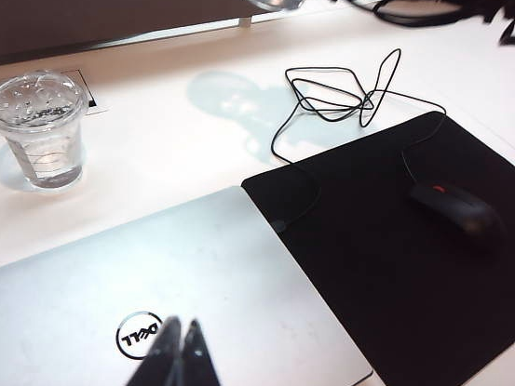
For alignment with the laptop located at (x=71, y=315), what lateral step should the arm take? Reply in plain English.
The lateral offset of the laptop from the gripper fingertips is 12.4 cm left.
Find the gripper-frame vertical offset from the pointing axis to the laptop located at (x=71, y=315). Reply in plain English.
The up/down move of the end effector in its own frame that lines it up with the laptop located at (x=71, y=315) is 21.0 cm down.
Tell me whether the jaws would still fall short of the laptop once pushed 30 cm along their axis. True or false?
false
